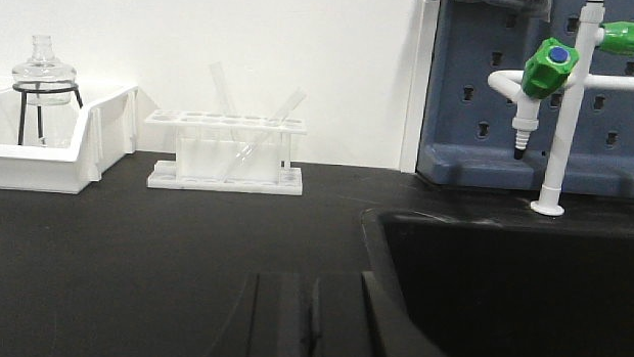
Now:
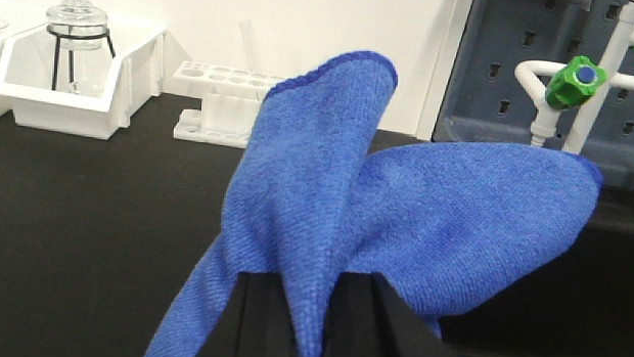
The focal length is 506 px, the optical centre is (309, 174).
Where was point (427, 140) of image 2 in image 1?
[412, 172]
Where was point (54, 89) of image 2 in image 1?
[20, 145]
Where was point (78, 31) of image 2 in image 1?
[45, 86]
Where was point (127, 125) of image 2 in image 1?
[98, 179]
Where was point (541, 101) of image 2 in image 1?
[519, 95]
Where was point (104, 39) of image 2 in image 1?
[72, 93]
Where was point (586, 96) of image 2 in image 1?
[563, 75]
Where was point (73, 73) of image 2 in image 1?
[41, 130]
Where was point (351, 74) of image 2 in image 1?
moved
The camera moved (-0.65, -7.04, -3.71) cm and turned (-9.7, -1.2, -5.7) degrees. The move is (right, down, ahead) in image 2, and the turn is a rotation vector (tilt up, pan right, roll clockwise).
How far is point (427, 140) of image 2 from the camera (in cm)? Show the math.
Same point in image 1: (412, 172)
Lens distortion: small
With the camera's turn undone = (412, 172) rotated by (9.7, 1.2, 5.7) degrees = (429, 96)
Disparity in y = 96 - 140 = -44 px
Pixels from centre = 96 - 174 = -78 px
Depth = (focal length × move down - pixels from centre × move ahead) / disparity = (506 × (-7.04) - (-78) × (-3.71)) / (-44) = (-3562.24 - 289.38) / (-44) = -3851.62 / (-44) = 87.5 cm
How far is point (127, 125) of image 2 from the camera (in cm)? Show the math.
Same point in image 1: (98, 179)
Lens distortion: small
With the camera's turn undone = (98, 179) rotated by (9.7, 1.2, 5.7) degrees = (112, 72)
Disparity in y = 72 - 125 = -53 px
Pixels from centre = 72 - 174 = -102 px
Depth = (focal length × move down - pixels from centre × move ahead) / disparity = (506 × (-7.04) - (-102) × (-3.71)) / (-53) = (-3562.24 - 378.42) / (-53) = -3940.66 / (-53) = 74.4 cm
